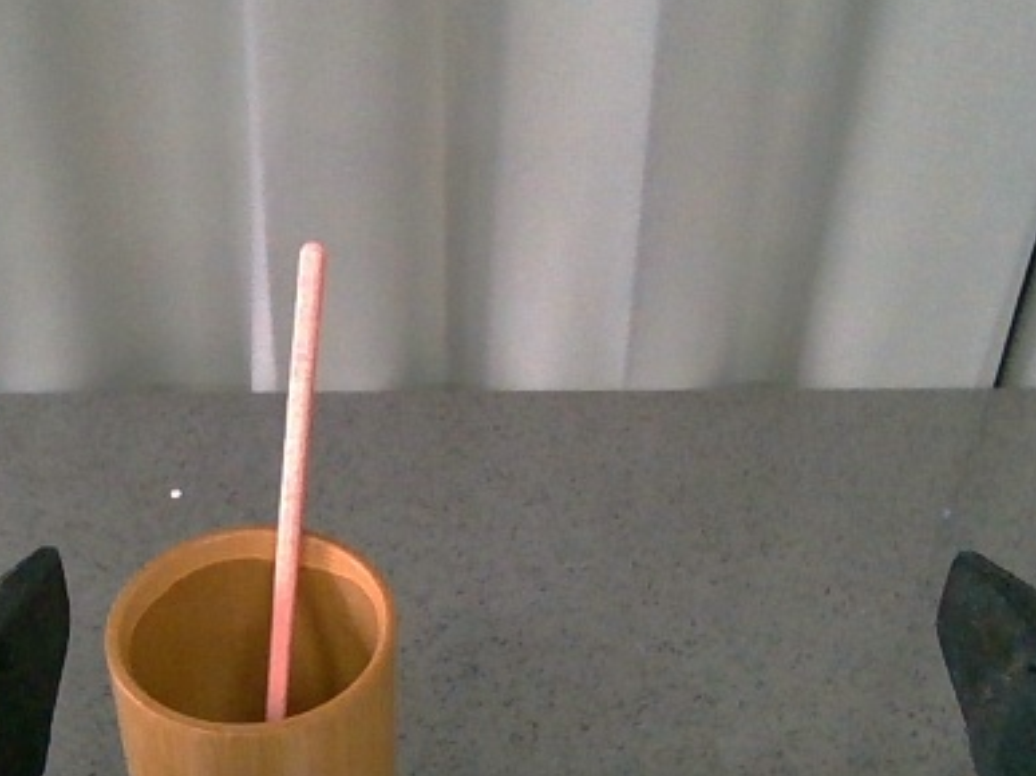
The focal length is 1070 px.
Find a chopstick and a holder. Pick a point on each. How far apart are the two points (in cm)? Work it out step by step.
Chopstick: pixel (293, 472), depth: about 32.5 cm
Holder: pixel (255, 758), depth: about 27.5 cm
Gap in the image plane: about 6.8 cm
Depth gap = 32.5 - 27.5 = 5.0 cm
Total distance = sqrt(gap in the image plane^2 + depth gap^2) = sqrt(6.8^2 + 5.0^2) = 8.4 cm
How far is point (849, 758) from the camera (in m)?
0.418
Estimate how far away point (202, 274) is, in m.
0.642
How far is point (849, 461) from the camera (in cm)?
58.9
